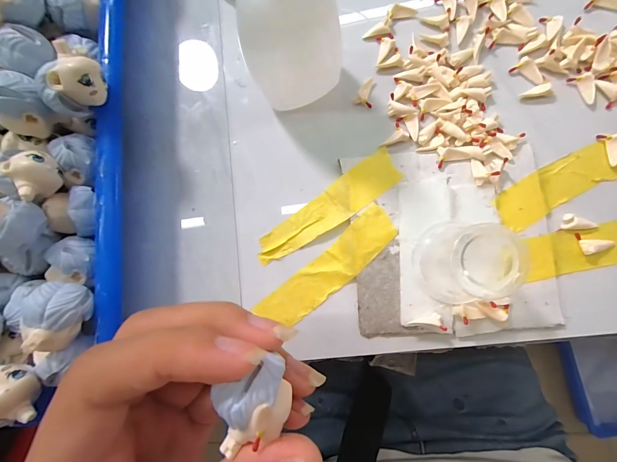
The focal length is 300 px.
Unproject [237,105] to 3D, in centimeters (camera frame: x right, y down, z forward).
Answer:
(-4.0, -7.2, 17.3)

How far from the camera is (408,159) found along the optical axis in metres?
0.157

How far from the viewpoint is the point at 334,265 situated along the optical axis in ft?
0.507

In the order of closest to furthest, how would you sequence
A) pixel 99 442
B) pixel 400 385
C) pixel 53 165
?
pixel 99 442
pixel 53 165
pixel 400 385

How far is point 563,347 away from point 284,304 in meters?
0.936

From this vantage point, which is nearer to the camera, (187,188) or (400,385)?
(187,188)

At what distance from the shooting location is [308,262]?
157mm

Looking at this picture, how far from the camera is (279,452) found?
0.084 meters

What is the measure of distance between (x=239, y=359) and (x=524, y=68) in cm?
19.1

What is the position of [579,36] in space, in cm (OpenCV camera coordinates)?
(13.5, -9.7, 15.2)

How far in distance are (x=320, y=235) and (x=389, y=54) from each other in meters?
0.107

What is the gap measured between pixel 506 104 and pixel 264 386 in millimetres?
175

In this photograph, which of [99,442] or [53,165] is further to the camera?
[53,165]

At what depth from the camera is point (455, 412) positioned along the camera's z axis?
0.942 ft

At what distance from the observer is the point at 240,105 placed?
0.173 meters

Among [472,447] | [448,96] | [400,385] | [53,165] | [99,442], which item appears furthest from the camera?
[400,385]

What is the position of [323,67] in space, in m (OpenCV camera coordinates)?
(0.007, -0.080, 0.149)

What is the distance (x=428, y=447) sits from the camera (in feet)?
0.849

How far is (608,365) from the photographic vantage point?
0.753 metres

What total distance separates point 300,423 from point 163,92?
18.3 cm

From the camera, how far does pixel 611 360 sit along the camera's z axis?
75.4cm

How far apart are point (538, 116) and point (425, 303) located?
0.371 feet
